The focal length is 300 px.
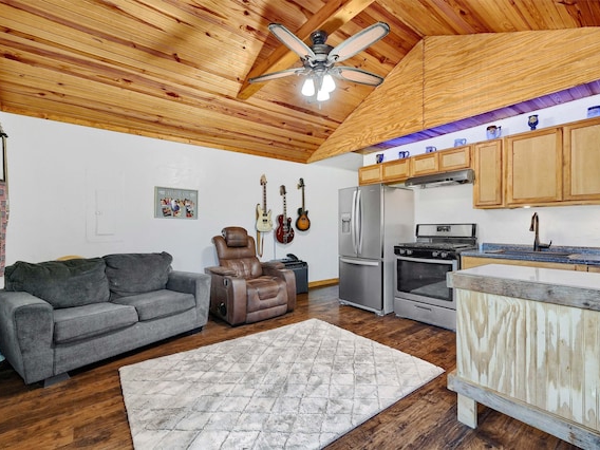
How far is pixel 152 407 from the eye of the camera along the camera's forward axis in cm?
185

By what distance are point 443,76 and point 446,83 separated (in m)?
0.10

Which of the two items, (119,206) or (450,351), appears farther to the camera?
(119,206)

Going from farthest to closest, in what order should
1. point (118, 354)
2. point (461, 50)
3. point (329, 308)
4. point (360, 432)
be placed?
point (329, 308)
point (461, 50)
point (118, 354)
point (360, 432)

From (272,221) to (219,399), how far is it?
323 centimetres

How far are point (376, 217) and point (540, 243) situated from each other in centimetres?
170

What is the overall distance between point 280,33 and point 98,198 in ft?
9.40

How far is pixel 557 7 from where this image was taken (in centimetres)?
238

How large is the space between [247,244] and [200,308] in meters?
1.29

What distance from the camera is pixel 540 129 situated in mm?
2996

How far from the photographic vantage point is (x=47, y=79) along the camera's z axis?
9.18 ft

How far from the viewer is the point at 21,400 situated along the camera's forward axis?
192cm

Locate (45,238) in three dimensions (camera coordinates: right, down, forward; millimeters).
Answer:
(-2743, 142, 3144)

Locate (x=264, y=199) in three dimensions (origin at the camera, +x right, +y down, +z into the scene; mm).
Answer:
(-591, -428, 4902)

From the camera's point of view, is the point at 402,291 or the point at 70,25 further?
the point at 402,291

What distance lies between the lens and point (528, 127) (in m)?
3.21

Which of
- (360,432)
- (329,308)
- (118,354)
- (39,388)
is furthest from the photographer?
(329,308)

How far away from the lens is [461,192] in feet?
12.6

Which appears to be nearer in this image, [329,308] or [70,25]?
[70,25]

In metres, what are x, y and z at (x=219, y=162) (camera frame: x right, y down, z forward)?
(-1.23, -0.95, 4.47)

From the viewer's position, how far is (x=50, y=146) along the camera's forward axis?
318cm

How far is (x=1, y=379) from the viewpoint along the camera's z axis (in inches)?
85.4

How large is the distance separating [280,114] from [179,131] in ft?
4.57
